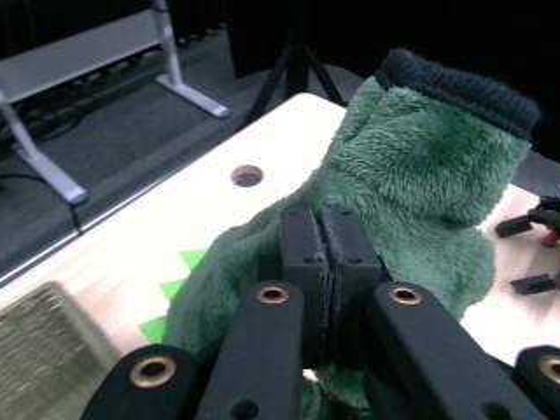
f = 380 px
(1) Tell me the distance from the viewpoint to pixel (112, 181). Reply in plain English.
Solution: From the lens, pixel (112, 181) is about 4.9 feet away.
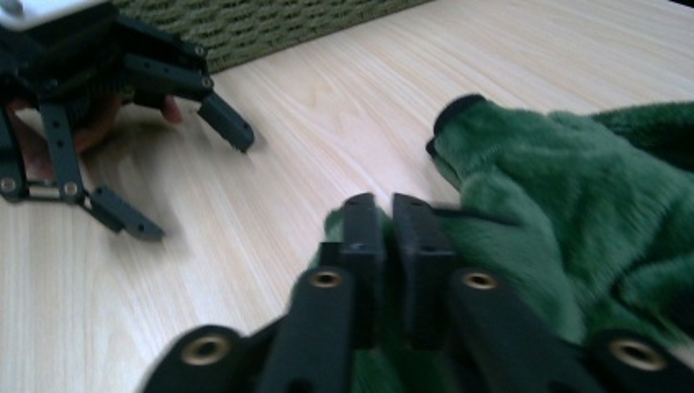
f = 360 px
(2) Tell me the distance from the viewpoint to pixel (262, 249). Reply in plain English.
Solution: From the lens, pixel (262, 249) is about 0.7 feet away.
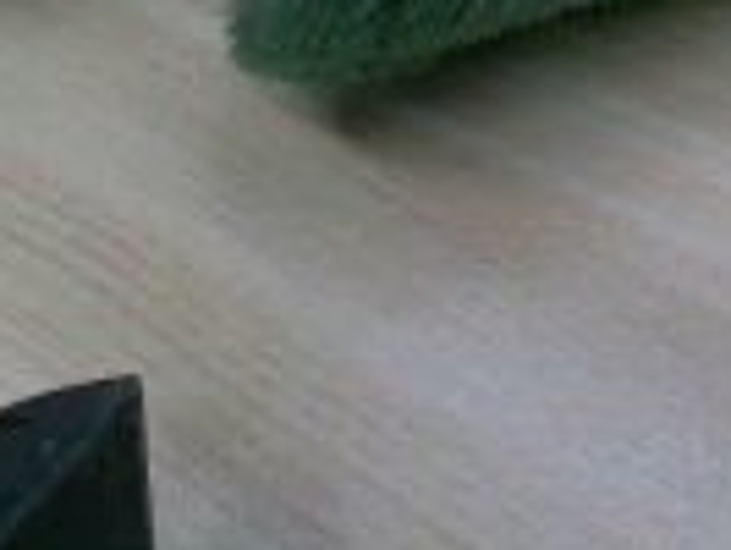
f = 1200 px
(3) Tell me the distance from the viewpoint to pixel (722, 525). Reply in plain English.
Solution: From the lens, pixel (722, 525) is about 0.3 feet away.
